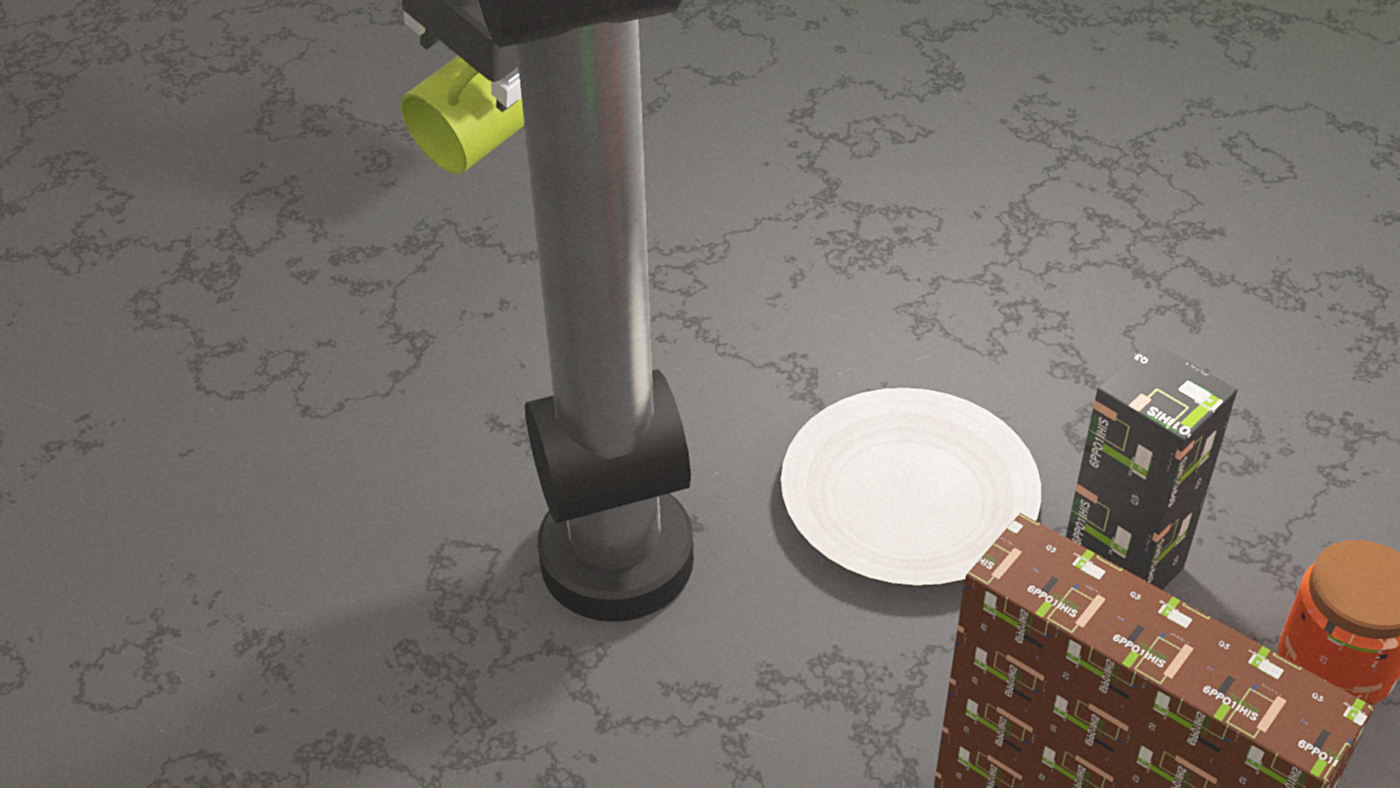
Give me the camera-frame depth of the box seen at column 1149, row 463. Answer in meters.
Approximately 1.13 m.
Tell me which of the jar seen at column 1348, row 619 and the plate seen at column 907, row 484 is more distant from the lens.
The plate.
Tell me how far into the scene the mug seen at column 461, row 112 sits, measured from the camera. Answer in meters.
Approximately 1.42 m.
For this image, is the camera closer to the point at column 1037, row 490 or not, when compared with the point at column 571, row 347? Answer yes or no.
No.
